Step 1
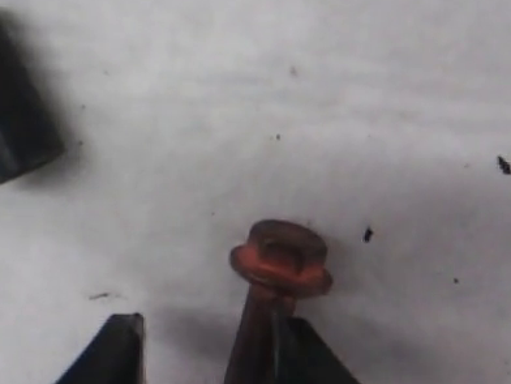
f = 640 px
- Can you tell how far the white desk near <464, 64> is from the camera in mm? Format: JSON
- {"result_mm": 130}
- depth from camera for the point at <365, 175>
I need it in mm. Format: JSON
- {"result_mm": 134}
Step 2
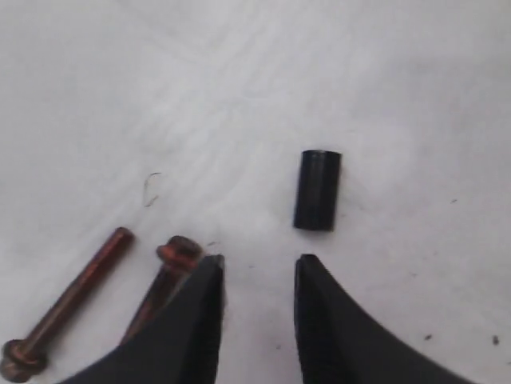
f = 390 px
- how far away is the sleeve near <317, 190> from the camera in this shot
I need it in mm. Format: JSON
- {"result_mm": 165}
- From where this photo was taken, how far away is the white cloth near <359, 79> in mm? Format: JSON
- {"result_mm": 177}
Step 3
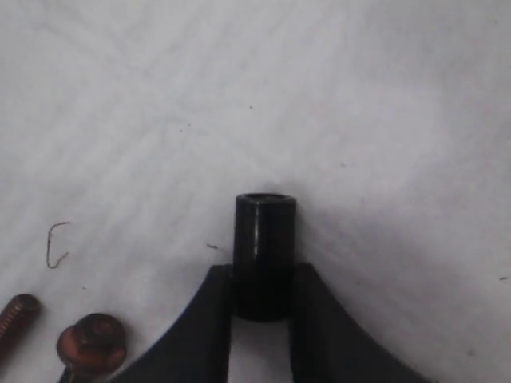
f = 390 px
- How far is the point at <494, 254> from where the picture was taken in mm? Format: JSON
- {"result_mm": 111}
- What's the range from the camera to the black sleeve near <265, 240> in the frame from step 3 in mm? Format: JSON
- {"result_mm": 104}
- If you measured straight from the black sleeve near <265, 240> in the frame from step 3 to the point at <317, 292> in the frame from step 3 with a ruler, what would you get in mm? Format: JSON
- {"result_mm": 19}
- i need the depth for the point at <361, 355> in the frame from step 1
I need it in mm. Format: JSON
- {"result_mm": 141}
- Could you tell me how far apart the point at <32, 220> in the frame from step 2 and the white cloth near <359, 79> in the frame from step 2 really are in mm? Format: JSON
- {"result_mm": 162}
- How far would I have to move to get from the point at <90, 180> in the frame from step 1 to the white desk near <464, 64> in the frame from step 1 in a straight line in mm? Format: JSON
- {"result_mm": 80}
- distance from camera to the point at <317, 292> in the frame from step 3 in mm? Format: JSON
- {"result_mm": 95}
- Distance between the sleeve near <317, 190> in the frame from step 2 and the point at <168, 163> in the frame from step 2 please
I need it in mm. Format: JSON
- {"result_mm": 69}
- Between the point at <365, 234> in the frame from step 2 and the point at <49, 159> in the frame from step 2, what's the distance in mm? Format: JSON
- {"result_mm": 148}
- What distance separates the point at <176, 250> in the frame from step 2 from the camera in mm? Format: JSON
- {"result_mm": 164}
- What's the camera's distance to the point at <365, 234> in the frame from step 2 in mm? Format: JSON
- {"result_mm": 175}
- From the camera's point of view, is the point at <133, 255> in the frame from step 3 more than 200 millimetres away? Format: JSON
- {"result": false}
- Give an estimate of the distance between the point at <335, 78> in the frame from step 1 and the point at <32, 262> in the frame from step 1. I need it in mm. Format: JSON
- {"result_mm": 76}
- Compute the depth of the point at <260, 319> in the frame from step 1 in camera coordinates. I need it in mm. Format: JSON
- {"result_mm": 125}
